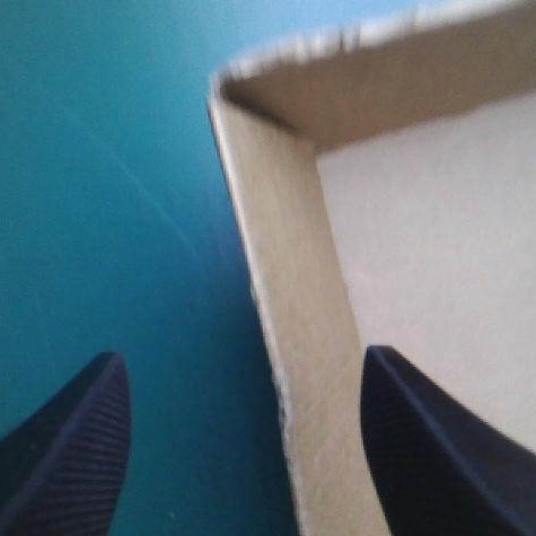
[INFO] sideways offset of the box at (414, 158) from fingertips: 7.4 cm right.
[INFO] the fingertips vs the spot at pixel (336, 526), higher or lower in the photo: Higher.
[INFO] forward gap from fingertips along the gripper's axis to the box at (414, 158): 13.5 cm.
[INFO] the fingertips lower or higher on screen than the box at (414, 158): Lower.
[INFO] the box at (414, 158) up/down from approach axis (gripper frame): 2.1 cm up.
